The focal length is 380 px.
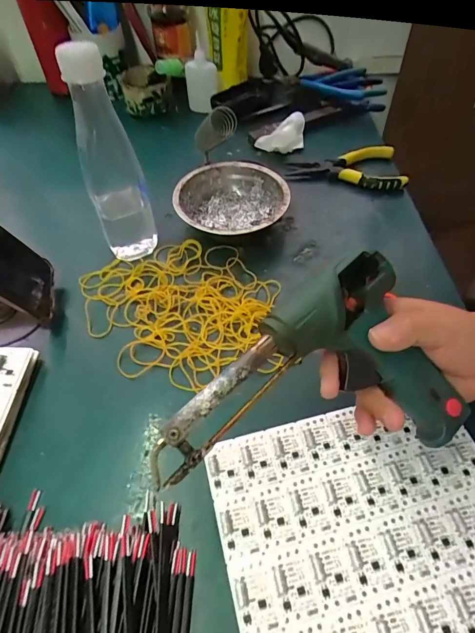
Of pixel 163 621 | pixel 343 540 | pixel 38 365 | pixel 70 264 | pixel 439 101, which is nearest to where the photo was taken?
pixel 163 621

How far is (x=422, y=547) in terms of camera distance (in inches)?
9.87

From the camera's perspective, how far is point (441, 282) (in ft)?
1.312

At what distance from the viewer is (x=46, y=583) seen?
224mm

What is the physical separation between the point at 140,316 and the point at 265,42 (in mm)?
452

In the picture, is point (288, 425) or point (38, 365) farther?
point (38, 365)

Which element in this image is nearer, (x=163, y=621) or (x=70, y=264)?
(x=163, y=621)

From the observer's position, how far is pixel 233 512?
10.50 inches

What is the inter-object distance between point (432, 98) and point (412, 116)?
33 mm

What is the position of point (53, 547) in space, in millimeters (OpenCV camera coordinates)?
(-114, 144, 236)

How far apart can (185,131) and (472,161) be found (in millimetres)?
582

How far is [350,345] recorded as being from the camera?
237mm

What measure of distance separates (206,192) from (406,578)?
1.315ft

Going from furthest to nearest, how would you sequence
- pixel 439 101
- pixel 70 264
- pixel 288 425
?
pixel 70 264, pixel 439 101, pixel 288 425

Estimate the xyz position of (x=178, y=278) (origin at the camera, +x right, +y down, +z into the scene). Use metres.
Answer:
(-0.064, -0.041, 0.409)

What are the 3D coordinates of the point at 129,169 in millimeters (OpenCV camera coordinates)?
(-103, -140, 362)

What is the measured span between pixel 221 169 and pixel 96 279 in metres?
0.192

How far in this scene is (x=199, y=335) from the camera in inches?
13.99

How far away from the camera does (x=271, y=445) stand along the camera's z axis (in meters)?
0.294

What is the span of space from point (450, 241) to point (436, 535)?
0.751 meters

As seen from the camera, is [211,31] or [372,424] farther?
[211,31]

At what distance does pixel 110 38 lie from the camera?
0.576 m

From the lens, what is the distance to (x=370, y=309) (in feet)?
0.789
